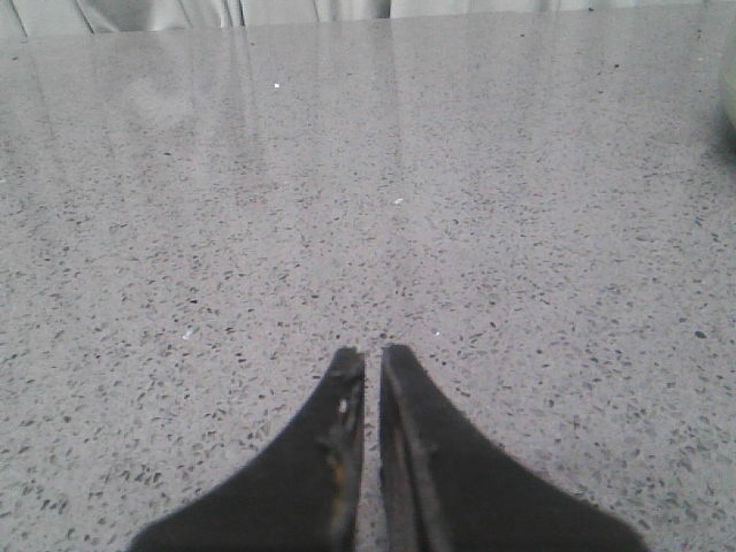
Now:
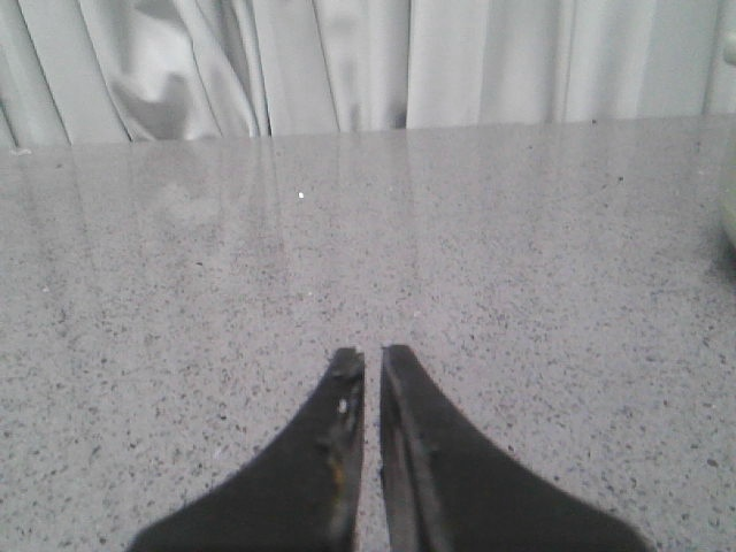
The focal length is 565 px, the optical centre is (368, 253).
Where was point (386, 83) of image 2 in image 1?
out of view
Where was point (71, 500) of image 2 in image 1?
[34, 382]
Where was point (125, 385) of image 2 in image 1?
[90, 272]
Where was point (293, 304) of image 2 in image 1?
[268, 192]
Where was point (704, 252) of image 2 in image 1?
[700, 136]
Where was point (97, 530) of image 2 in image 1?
[61, 409]
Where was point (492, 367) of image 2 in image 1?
[476, 249]
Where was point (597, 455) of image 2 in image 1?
[582, 330]
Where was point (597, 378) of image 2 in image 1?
[584, 258]
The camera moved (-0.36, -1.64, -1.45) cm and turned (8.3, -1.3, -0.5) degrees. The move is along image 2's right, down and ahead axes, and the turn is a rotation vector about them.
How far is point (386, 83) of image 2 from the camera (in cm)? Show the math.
Same point in image 1: out of view, so can't triangulate
Depth by eye ≈ 63.0 cm
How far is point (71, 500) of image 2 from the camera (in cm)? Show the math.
Same point in image 1: (34, 382)
Lens distortion: small
Without the rotation = (34, 382) rotated by (-8.3, 1.3, 0.5) degrees = (35, 466)
Parallax in x = 35 - 71 = -36 px
Pixels from centre = 35 - 368 = -333 px
Depth = (focal length × move right - pixels from centre × move ahead) / parallax = (565 × (-0.36) - (-333) × (-1.45)) / (-36) = (-203.4 - 482.85) / (-36) = -686.25 / (-36) = 19.1 cm
